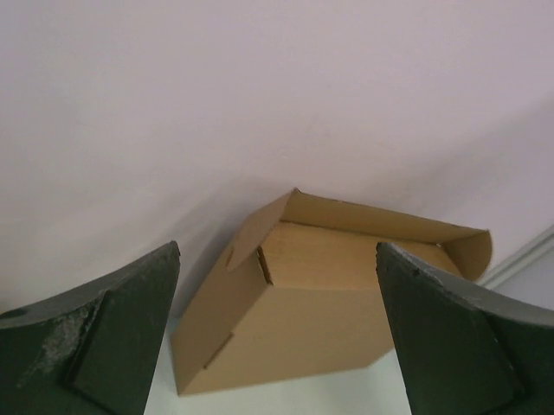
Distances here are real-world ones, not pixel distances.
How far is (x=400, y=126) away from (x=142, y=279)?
0.235 meters

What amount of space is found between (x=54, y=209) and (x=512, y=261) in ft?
2.730

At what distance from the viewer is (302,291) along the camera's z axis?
23.7 centimetres

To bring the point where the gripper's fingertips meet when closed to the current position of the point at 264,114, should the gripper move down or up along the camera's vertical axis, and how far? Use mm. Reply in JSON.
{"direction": "up", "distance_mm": 79}

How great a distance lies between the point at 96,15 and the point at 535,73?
32.8 centimetres

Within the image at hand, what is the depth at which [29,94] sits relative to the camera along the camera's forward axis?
6.27 inches

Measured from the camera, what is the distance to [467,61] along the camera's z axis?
24.6 centimetres

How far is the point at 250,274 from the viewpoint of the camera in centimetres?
23.9

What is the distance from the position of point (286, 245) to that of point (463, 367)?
18.0cm

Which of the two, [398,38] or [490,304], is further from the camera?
[398,38]

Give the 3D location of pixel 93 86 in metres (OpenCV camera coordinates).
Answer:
(-0.092, -0.062, 0.166)

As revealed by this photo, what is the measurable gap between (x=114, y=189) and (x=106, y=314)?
0.492ft

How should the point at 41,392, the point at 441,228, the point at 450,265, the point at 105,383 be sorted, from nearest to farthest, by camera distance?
the point at 41,392 → the point at 105,383 → the point at 441,228 → the point at 450,265

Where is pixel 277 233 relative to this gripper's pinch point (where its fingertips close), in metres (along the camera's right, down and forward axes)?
(0.000, 0.000, 0.110)

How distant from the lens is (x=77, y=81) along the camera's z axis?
0.533ft

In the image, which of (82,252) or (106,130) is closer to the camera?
(106,130)

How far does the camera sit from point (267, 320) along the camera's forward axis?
0.254 metres

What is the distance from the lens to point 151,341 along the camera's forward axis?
118 millimetres

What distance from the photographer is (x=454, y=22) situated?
8.49 inches

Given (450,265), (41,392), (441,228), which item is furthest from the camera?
(450,265)

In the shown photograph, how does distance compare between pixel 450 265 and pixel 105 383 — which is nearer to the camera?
pixel 105 383

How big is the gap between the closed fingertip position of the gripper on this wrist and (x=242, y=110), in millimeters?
101

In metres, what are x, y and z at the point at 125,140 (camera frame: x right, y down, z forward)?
(-0.090, -0.040, 0.195)

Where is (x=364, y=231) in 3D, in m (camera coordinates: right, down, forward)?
(0.079, 0.019, 0.313)

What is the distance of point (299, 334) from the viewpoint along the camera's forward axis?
0.289m

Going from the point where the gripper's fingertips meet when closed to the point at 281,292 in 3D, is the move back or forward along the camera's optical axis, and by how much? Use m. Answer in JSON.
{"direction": "forward", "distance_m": 0.081}
